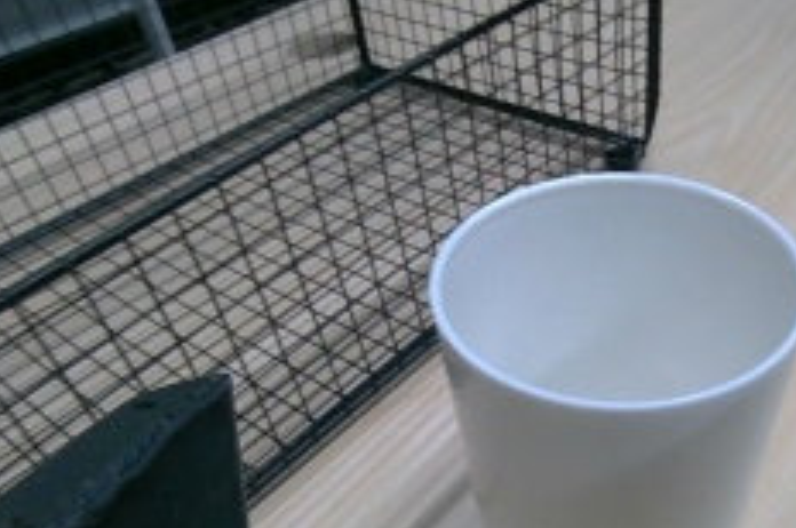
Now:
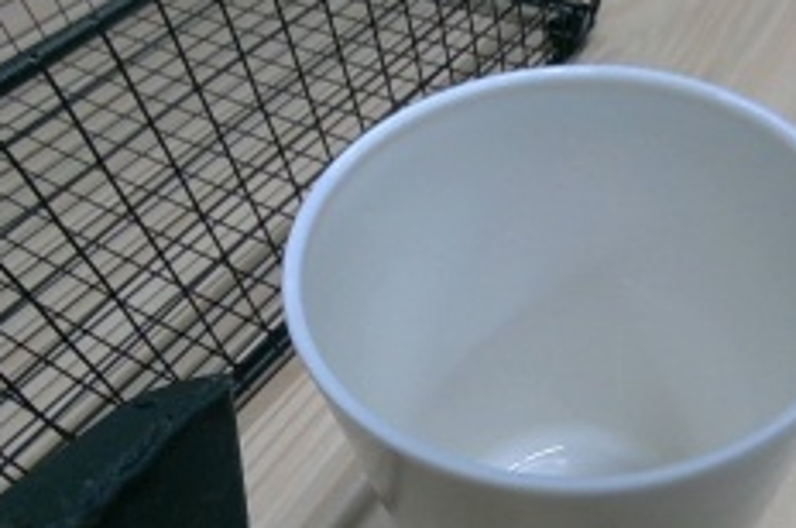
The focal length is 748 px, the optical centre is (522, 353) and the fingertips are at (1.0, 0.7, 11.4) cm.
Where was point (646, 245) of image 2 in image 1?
[668, 305]
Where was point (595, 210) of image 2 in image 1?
[631, 277]
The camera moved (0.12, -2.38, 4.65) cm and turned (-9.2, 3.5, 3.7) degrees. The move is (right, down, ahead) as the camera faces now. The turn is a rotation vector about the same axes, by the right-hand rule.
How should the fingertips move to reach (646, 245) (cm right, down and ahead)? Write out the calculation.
Match in image 1: (668, 305)
Lens distortion: small
With the camera's turn undone = (668, 305) rotated by (9.2, -3.5, -3.7) degrees = (617, 175)
Parallax in y = 175 − 245 = -70 px
Pixels from centre = 175 − 353 = -178 px
Depth = (focal length × move down − pixels from centre × move ahead) / parallax = (748 × (-2.38) − (-178) × 4.65) / (-70) = (-1780.24 − (-827.7)) / (-70) = -952.54 / (-70) = 13.6 cm
Right of the camera = (x − centre x) × depth / focal length = (646 − 522) × 13.6 / 748 = 2.3 cm
Down from the camera = (y − centre y) × depth / focal length = (245 − 353) × 13.6 / 748 = -2.0 cm
From the fingertips = (right, down, depth) − fingertips = (2.3, -2.0, 13.6) − (1.0, 0.7, 11.4) = (1.3, -2.7, 2.2) cm
Would closing now pinch that exact spot? no
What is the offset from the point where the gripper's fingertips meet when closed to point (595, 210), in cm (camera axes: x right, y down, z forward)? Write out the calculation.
Match in image 1: (631, 277)
Lens distortion: small
With the camera's turn undone = (631, 277) rotated by (9.2, -3.5, -3.7) degrees = (578, 148)
Parallax in y = 148 − 210 = -62 px
Pixels from centre = 148 − 353 = -205 px
Depth = (focal length × move down − pixels from centre × move ahead) / parallax = (748 × (-2.38) − (-205) × 4.65) / (-62) = (-1780.24 − (-953.25)) / (-62) = -826.99 / (-62) = 13.3 cm
Right of the camera = (x − centre x) × depth / focal length = (595 − 522) × 13.3 / 748 = 1.3 cm
Down from the camera = (y − centre y) × depth / focal length = (210 − 353) × 13.3 / 748 = -2.5 cm
From the fingertips = (right, down, depth) − fingertips = (1.3, -2.5, 13.3) − (1.0, 0.7, 11.4) = (0.3, -3.2, 1.9) cm
Would closing now pinch that exact spot? no
